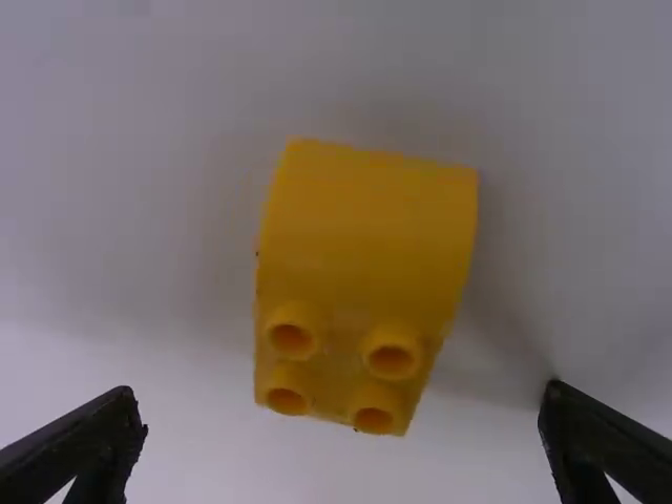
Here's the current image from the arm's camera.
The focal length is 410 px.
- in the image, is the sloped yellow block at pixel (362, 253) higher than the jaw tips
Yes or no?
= Yes
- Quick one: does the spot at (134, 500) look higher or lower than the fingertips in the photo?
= Lower
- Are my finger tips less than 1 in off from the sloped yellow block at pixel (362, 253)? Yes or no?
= No
